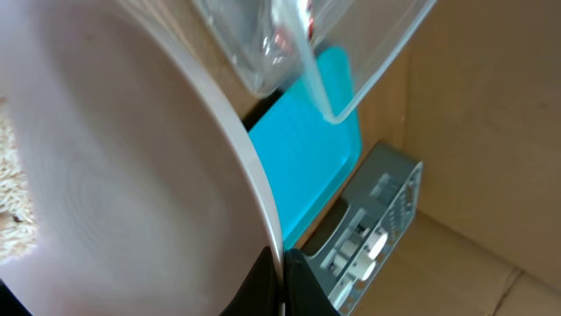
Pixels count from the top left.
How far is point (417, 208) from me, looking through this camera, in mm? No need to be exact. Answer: 1142
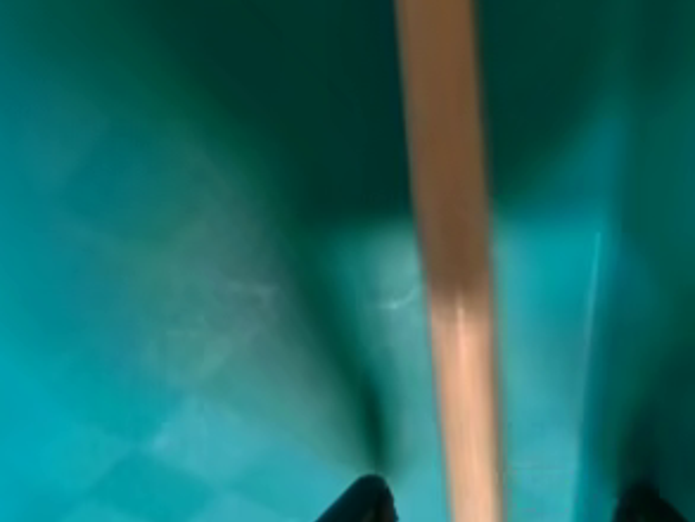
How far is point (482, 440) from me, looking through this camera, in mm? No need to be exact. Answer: 104
